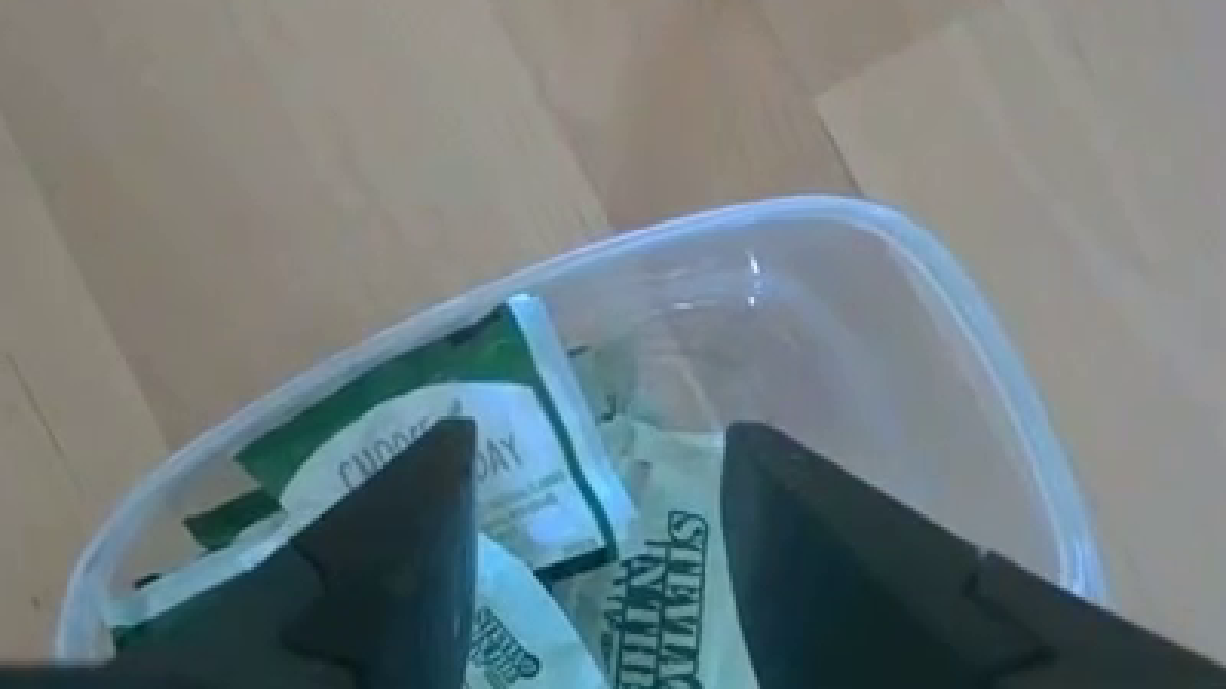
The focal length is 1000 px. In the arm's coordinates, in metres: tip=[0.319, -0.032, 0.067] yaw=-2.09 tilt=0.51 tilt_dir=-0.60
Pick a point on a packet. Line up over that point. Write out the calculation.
Packet: at (491, 375)
Going straight down, the gripper lands at: (567, 479)
Error right in the image: about -0.011 m
Error up in the image: about 0.016 m
Image right, in the arm's axes = (cos(yaw), sin(yaw)) = (cos(-2.09), sin(-2.09)) = (-0.496, -0.868)
Image up, in the arm's axes = (-sin(yaw), cos(yaw)) = (0.868, -0.496)
Move = error right * image right + error up * image up = -0.011 * (-0.496, -0.868) + 0.016 * (0.868, -0.496) = (0.019, 0.002) m
New position = tip + move = (0.319, -0.032) + (0.019, 0.002) = (0.338, -0.030) m
Distance to move = sqrt(0.019^2 + 0.002^2) = 0.019 m
Lined up before the move (within 0.02 m)? 0.019 < 0.02, so yes
